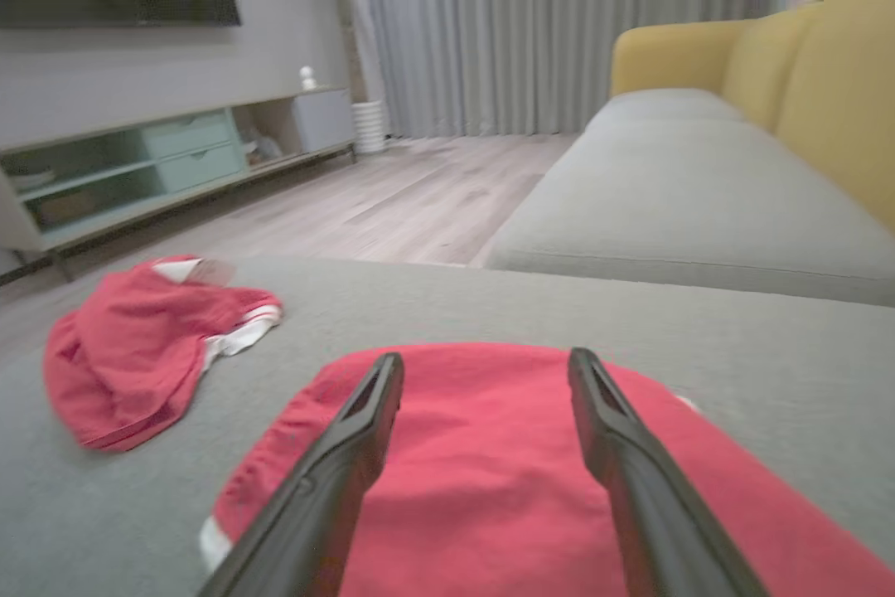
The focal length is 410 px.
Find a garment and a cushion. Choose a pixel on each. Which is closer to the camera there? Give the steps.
Garment: pixel (134, 347), depth ≈ 29.0 cm
Cushion: pixel (672, 201), depth ≈ 59.8 cm
Depths: 29.0 < 59.8
Closer to the camera: garment
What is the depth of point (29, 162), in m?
1.52
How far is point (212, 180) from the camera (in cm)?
199.0
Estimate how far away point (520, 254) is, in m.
0.59
